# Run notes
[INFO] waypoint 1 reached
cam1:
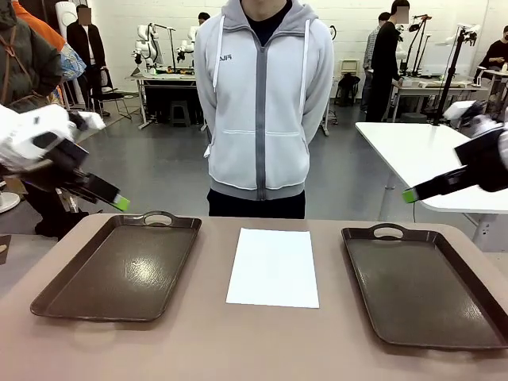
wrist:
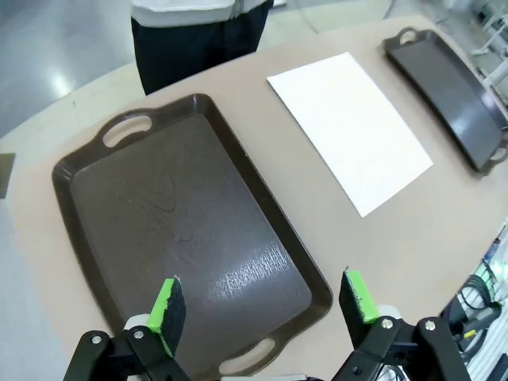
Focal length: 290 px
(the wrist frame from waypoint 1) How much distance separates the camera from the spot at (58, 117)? 138.8 cm
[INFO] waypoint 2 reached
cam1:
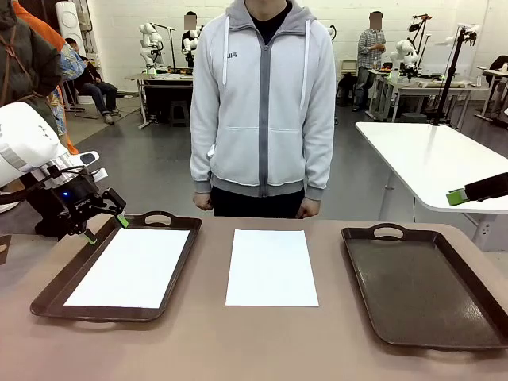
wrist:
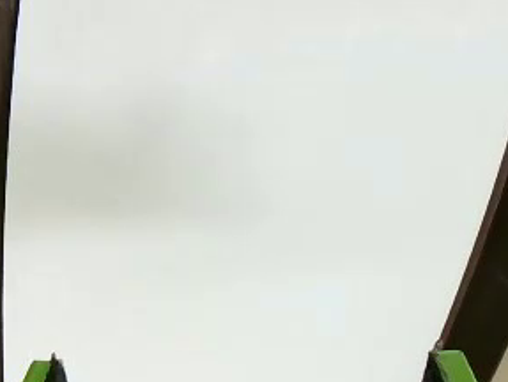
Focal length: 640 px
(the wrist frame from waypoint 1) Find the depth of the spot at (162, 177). 41.0 cm
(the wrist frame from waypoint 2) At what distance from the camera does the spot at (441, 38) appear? 23.1 cm
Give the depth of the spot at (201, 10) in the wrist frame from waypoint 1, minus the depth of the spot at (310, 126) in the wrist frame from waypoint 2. 27.0 cm
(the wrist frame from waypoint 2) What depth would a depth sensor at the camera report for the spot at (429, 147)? 25.2 cm
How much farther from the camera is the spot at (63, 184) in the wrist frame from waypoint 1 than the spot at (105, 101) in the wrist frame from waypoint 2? 19.6 cm
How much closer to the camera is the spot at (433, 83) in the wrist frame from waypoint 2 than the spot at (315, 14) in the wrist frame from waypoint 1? 169.4 cm
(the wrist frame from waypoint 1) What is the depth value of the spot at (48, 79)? 146.2 cm
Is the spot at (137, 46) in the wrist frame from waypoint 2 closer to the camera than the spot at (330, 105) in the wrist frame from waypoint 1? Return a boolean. true
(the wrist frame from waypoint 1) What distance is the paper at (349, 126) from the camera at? 48.6 cm
